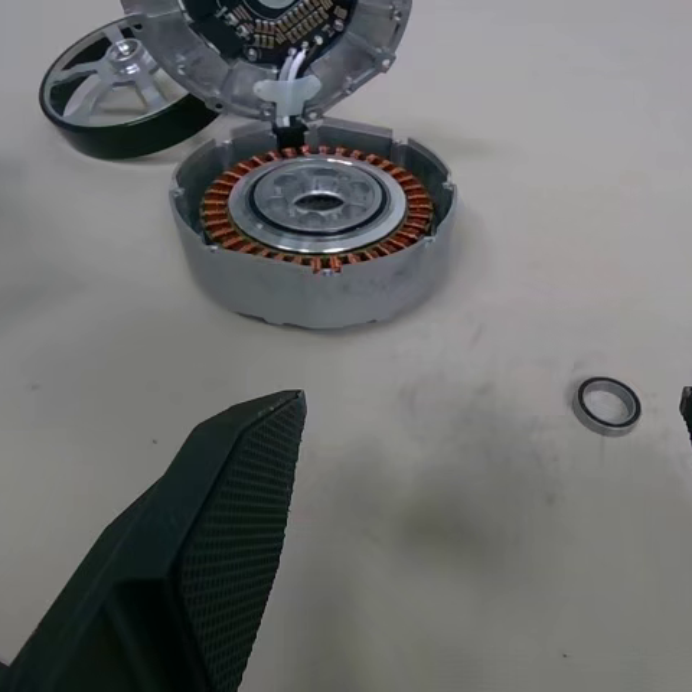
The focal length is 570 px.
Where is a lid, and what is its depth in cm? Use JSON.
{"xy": [273, 61], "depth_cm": 19.9}
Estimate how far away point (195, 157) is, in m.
0.19
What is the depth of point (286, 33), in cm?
19.3
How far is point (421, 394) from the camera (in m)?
0.17
